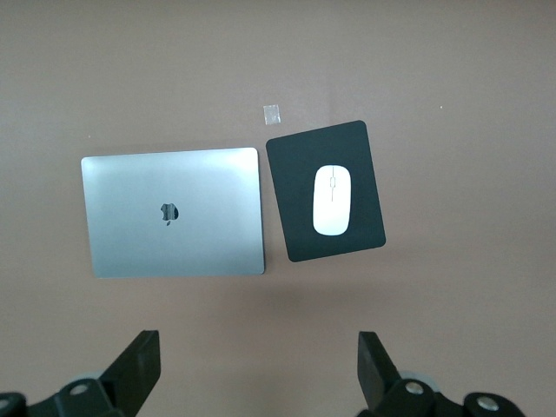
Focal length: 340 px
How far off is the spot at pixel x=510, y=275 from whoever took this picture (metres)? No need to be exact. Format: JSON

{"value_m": 0.54}

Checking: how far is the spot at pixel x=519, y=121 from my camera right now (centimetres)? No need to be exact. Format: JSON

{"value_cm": 51}

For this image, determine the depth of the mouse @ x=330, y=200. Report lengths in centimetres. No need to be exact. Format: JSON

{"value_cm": 55}

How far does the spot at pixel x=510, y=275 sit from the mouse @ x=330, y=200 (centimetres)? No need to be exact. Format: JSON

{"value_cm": 32}

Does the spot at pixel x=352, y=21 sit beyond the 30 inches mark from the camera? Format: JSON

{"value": false}

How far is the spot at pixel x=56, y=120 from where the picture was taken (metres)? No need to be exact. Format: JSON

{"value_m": 0.57}

